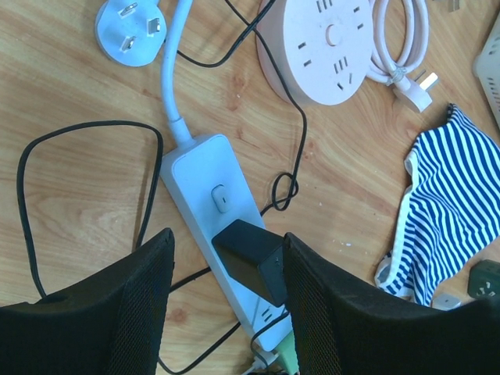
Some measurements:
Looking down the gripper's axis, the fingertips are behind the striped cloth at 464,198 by 20.2 cm.
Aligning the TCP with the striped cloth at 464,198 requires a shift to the right.
